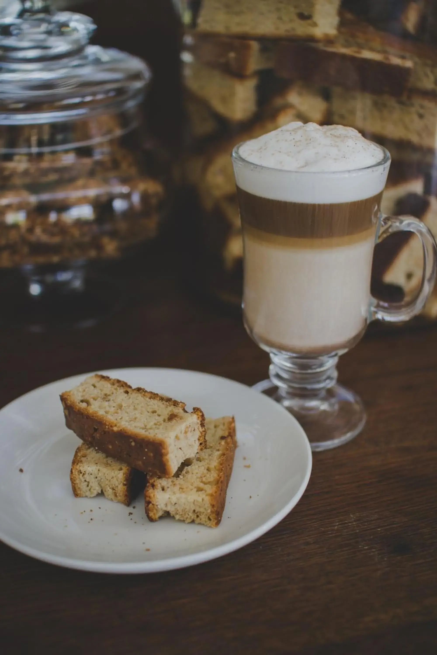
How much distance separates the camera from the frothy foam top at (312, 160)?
The frothy foam top at (312, 160) sits about 52.2cm away.
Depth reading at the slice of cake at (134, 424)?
50.9cm from the camera.
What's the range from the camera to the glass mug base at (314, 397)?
I'd estimate 61.2cm.
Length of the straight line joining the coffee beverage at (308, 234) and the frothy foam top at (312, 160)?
The distance is about 3.8cm.
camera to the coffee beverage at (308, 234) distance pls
53.8cm or so.
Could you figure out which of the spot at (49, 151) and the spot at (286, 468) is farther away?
I think the spot at (49, 151).
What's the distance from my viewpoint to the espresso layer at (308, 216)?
53.2cm from the camera.
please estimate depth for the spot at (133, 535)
About 48.6cm.
